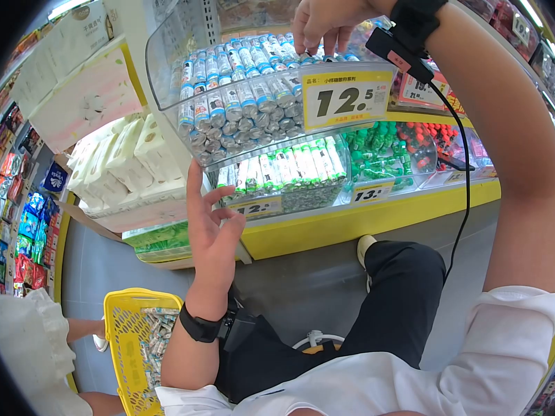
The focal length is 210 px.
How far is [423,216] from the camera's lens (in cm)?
83.8

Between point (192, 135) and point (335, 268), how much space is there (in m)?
0.765

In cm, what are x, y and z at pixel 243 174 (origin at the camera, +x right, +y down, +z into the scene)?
(-6.0, -5.9, 36.8)

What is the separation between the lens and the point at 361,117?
199mm

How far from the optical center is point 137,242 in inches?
21.65

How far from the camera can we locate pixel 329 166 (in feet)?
1.276

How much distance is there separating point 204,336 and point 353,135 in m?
0.536

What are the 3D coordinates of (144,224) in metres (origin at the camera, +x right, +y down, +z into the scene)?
(-0.321, 0.037, 0.440)

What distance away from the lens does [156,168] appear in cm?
32.1

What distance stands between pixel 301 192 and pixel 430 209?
801mm

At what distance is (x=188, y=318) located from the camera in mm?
228

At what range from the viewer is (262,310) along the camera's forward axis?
0.748 meters

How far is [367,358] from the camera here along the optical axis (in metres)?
0.233

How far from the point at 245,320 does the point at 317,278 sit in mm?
590

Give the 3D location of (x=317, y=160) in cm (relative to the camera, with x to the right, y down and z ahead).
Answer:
(7.6, -9.1, 39.6)

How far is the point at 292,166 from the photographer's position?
1.275 feet

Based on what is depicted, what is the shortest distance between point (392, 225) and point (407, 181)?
1.276 feet
